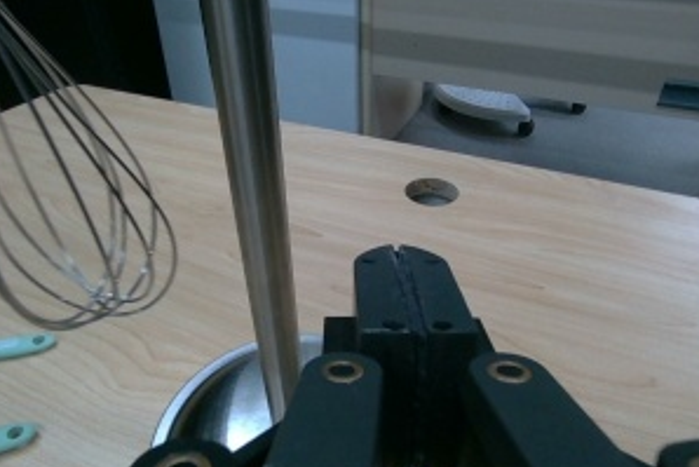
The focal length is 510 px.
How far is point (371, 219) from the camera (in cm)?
43.5
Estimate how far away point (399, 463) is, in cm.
8.5
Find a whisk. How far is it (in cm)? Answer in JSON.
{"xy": [73, 278], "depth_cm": 37.9}
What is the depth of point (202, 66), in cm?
172.1
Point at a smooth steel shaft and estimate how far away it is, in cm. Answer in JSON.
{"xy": [235, 69], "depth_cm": 14.6}
